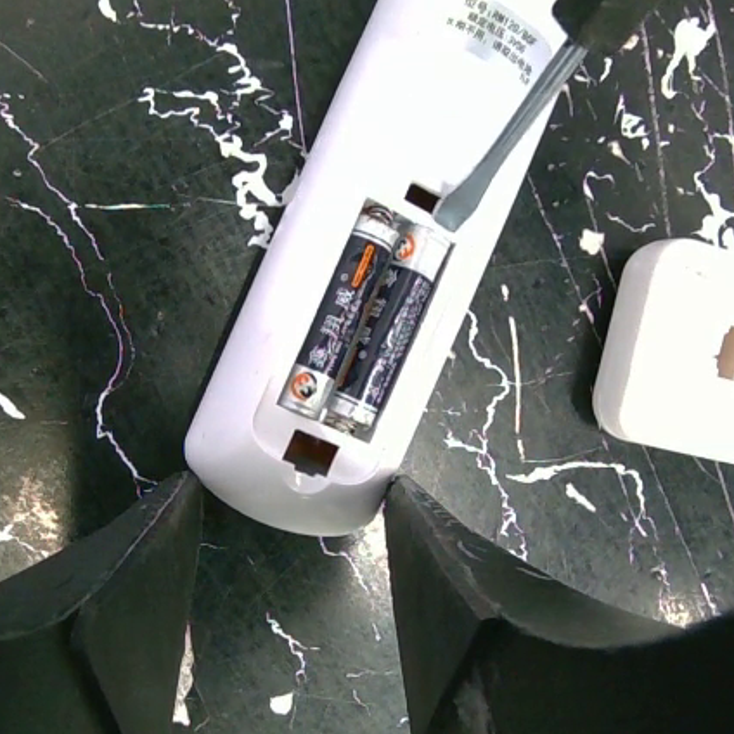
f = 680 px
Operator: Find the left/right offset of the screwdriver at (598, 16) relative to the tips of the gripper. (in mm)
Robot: 44 millimetres right.
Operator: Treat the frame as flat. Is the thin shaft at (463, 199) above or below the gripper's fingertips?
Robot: Above.
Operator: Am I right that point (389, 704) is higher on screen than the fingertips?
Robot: No.
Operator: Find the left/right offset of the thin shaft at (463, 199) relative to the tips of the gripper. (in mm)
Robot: 34 millimetres right.
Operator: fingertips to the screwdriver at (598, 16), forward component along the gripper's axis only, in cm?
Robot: 2.0 centimetres.
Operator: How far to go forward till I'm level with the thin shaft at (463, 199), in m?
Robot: 0.033 metres.
